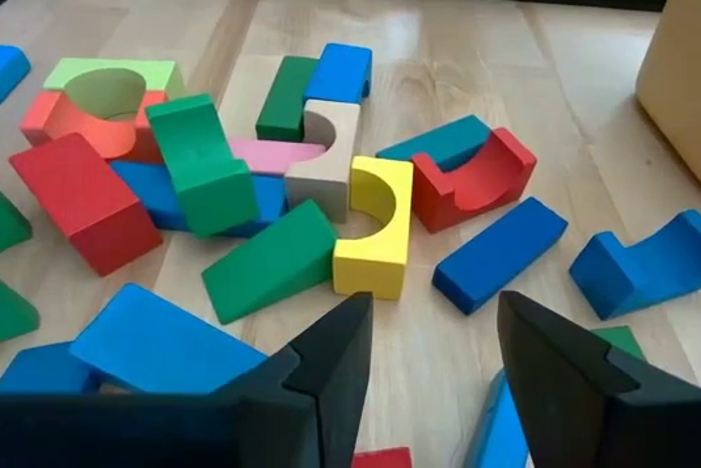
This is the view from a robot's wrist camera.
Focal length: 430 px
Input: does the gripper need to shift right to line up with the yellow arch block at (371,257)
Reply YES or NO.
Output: NO
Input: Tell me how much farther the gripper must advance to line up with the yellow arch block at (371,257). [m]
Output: 0.059
